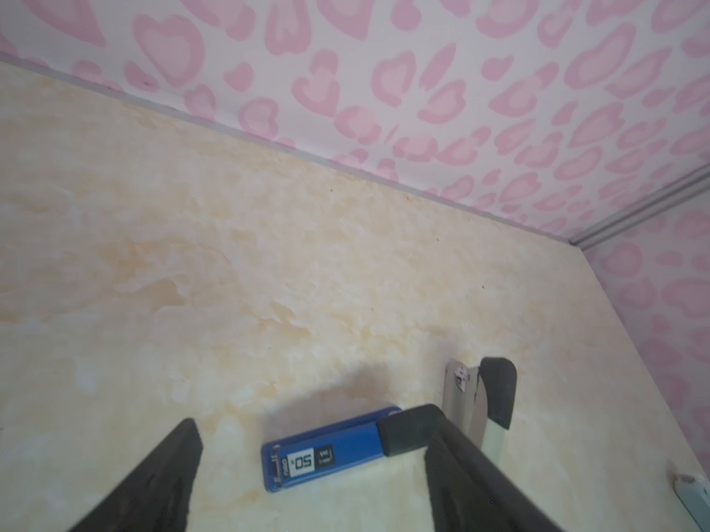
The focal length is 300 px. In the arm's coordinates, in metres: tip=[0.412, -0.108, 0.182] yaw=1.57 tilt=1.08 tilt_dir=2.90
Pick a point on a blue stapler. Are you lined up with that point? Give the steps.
Blue stapler: at (327, 453)
Going straight down, the gripper lands at: (216, 457)
Error right in the image ≈ 0.073 m
Error up in the image ≈ 0.001 m
Image right, in the arm's axes = (cos(yaw), sin(yaw)) = (cos(1.57), sin(1.57)) = (0.001, 1.000)
Image up, in the arm's axes = (-sin(yaw), cos(yaw)) = (-1.000, 0.001)
Move = error right * image right + error up * image up = 0.073 * (0.001, 1.000) + 0.001 * (-1.000, 0.001) = (-0.001, 0.073) m
Target = tip + move = (0.412, -0.108) + (-0.001, 0.073) = (0.411, -0.035) m
Length of the move = sqrt((-0.001)^2 + 0.073^2) = 0.073 m
Lined up (within 0.02 m)? 0.073 >= 0.02, so no
